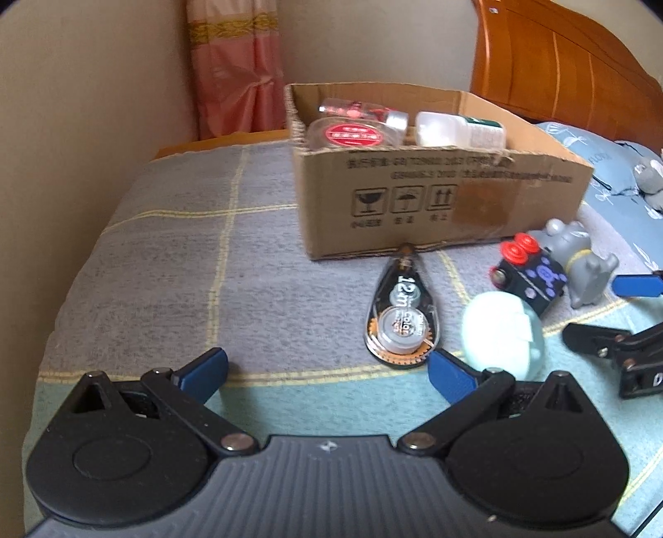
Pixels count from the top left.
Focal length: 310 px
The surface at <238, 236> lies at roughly 22.5 centimeters from the camera.
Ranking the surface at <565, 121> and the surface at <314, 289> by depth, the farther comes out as the surface at <565, 121>.
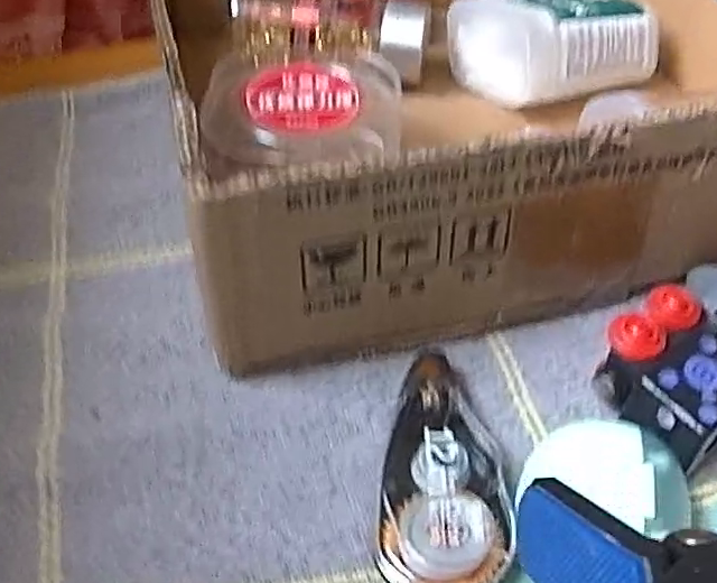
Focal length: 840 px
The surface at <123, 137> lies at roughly 39.3 centimeters from the camera.
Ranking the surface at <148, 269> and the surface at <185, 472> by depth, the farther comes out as the surface at <148, 269>.
